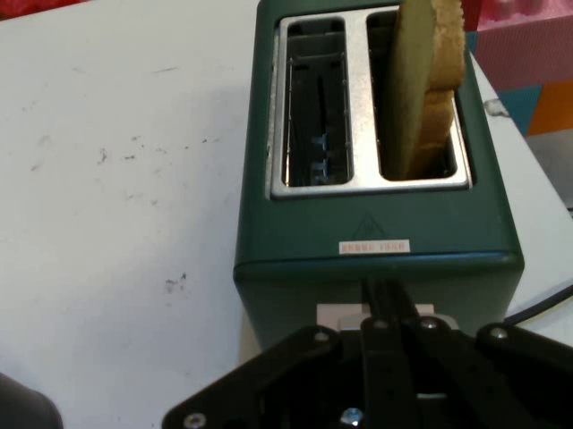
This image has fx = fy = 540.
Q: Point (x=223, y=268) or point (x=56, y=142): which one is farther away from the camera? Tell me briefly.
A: Of the two, point (x=223, y=268) and point (x=56, y=142), the farther is point (x=56, y=142).
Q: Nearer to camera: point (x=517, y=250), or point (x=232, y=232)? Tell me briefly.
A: Weighing point (x=517, y=250) against point (x=232, y=232) for camera distance, the nearer is point (x=517, y=250).
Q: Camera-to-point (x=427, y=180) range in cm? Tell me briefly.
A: Point (x=427, y=180) lies at roughly 25.4 centimeters from the camera.
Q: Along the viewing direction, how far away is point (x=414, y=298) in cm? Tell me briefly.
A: The depth of point (x=414, y=298) is 24.8 centimeters.
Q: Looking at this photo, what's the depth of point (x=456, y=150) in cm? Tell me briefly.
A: Seen from the camera, point (x=456, y=150) lies at a depth of 26.1 centimeters.
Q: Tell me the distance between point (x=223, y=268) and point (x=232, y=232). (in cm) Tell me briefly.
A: In the real scene, point (x=223, y=268) and point (x=232, y=232) are separated by 3.4 centimeters, point to point.
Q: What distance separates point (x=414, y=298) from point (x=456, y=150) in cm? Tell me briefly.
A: The vector from point (x=414, y=298) to point (x=456, y=150) has a length of 7.4 centimeters.
